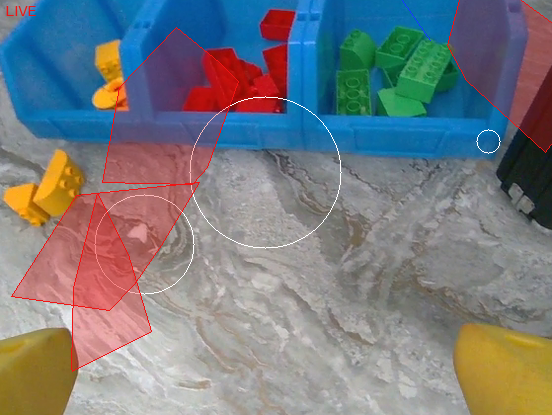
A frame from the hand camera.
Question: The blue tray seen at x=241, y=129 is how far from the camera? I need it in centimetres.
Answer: That's 34.3 centimetres.

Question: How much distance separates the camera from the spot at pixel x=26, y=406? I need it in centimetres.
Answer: Around 7.5 centimetres.

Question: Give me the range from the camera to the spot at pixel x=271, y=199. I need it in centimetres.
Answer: The spot at pixel x=271, y=199 sits about 35.7 centimetres away.

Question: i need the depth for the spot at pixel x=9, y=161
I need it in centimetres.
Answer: Estimated at 44.2 centimetres.

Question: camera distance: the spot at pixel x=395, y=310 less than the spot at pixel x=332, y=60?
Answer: Yes.

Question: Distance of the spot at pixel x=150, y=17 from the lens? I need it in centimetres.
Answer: 34.4 centimetres from the camera.

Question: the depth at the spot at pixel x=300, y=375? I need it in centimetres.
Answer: 27.5 centimetres or so.

